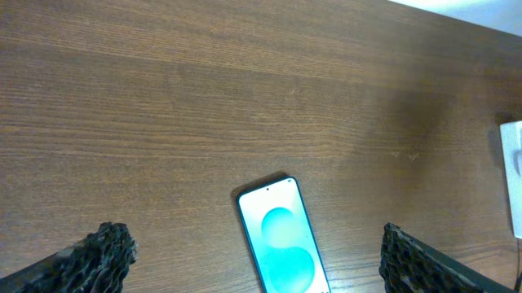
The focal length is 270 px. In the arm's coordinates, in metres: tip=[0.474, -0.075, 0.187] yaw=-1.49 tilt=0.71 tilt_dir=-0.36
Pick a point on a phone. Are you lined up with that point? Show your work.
Phone: at (280, 235)
Going straight down, the gripper lands at: (196, 209)
Error right in the picture ≈ 0.093 m
Error up in the picture ≈ -0.030 m
Picture right, in the arm's axes = (cos(yaw), sin(yaw)) = (cos(-1.49), sin(-1.49)) = (0.081, -0.997)
Picture up, in the arm's axes = (-sin(yaw), cos(yaw)) = (0.997, 0.081)
Move = error right × picture right + error up × picture up = 0.093 × (0.081, -0.997) + (-0.030) × (0.997, 0.081) = (-0.022, -0.095) m
New position = tip + move = (0.474, -0.075) + (-0.022, -0.095) = (0.452, -0.170) m
Distance to move = √((-0.022)² + (-0.095)²) = 0.098 m
Lined up (within 0.02 m)? 0.098 ≥ 0.02, so no
